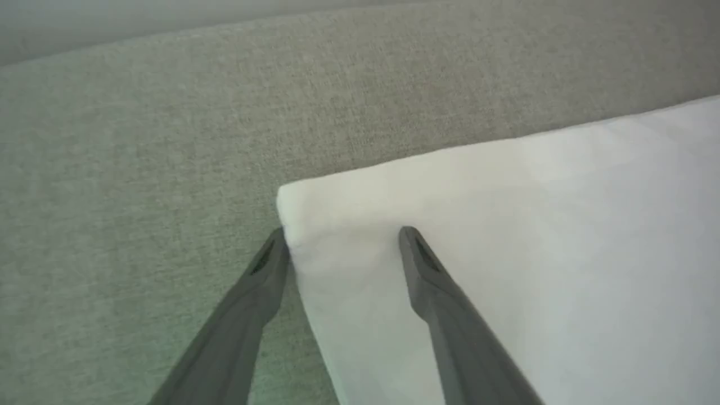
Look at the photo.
<question>Between the spot at 413,167 and the spot at 527,57, what's the distance in m?</question>
<answer>The distance is about 0.092 m.</answer>
<question>Which lies at the greater depth: the spot at 84,212 or the spot at 527,57?</question>
<answer>Probably the spot at 527,57.</answer>
<question>What's the camera depth reading for the spot at 413,167 in m?</question>
<answer>The camera is 0.122 m from the spot at 413,167.</answer>
<question>Quick sanity check: the spot at 516,212 more than 0.052 m out from the camera? Write 1 for yes and 0 for no.</question>
<answer>1</answer>
<question>The spot at 199,131 from the spot at 550,291, distance in m?</question>
<answer>roughly 0.162 m</answer>
<question>What distance separates the spot at 550,291 from the camera in m?</question>
<answer>0.113 m, roughly.</answer>
